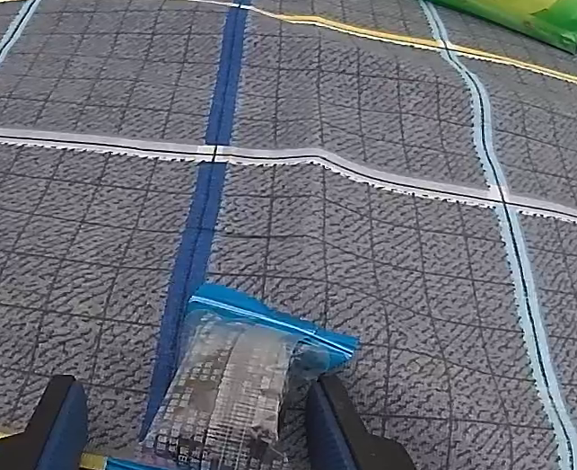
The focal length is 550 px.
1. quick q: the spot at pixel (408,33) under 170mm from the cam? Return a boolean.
false
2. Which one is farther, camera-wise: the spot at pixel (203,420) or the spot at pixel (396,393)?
the spot at pixel (396,393)
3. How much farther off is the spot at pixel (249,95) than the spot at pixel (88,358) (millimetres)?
79mm
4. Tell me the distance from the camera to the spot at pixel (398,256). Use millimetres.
164mm
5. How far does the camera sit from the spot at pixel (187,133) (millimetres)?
189mm
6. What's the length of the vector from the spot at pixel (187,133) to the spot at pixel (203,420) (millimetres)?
114mm
